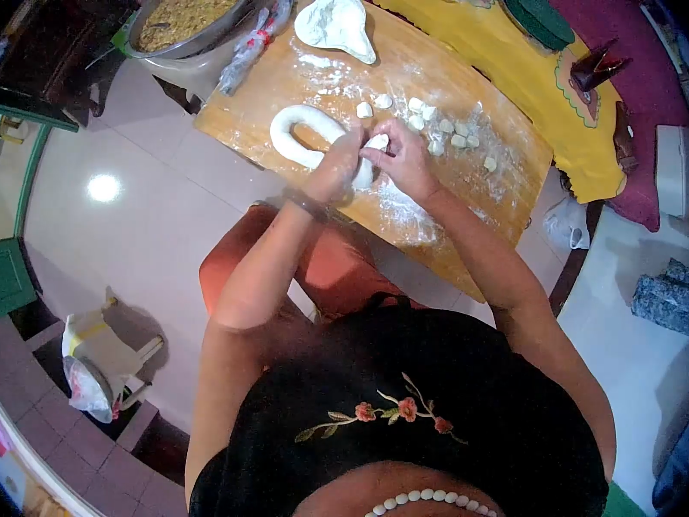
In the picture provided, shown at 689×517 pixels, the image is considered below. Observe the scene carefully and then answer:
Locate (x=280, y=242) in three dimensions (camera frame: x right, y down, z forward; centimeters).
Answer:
(-7.8, -1.9, 32.2)

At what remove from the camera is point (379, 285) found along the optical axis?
46.2 centimetres

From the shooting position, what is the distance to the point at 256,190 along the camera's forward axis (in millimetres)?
850

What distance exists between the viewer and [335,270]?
42.3 cm

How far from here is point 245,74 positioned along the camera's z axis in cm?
37.9

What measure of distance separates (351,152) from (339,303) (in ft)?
0.775

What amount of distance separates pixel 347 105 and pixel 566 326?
4.282 ft

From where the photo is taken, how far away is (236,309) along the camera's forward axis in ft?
0.987

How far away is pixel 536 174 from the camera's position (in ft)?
1.611

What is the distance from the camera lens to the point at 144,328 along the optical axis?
83.9cm

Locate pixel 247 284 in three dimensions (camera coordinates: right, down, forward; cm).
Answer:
(-11.9, 3.2, 31.0)

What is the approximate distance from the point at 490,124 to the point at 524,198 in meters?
0.182

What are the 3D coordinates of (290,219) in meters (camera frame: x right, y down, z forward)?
(-0.067, -0.049, 0.325)

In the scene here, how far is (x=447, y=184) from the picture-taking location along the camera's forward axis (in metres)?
0.463

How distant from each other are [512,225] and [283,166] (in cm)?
48.6

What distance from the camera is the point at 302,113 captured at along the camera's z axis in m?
0.394
